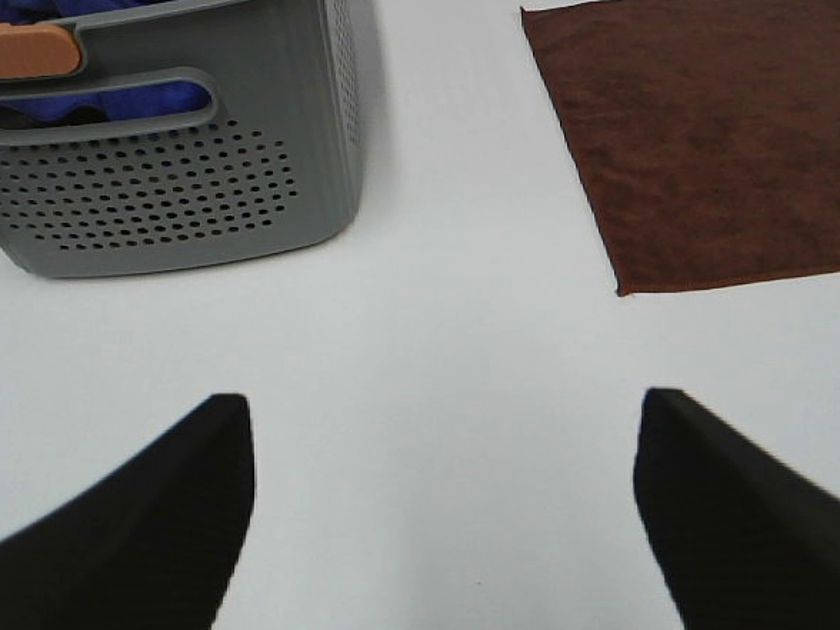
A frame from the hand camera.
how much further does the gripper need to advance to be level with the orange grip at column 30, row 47 about 226 mm
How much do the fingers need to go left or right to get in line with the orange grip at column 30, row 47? left: 177 mm
